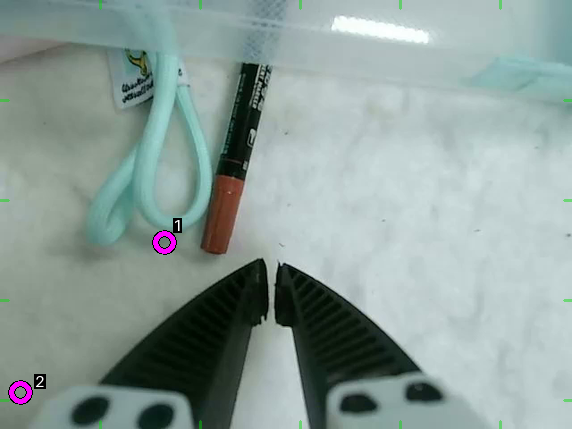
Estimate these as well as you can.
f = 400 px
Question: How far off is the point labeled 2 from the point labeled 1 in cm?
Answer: 7 cm

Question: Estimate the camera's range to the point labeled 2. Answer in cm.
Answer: 14 cm

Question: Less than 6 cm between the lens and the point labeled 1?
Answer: no

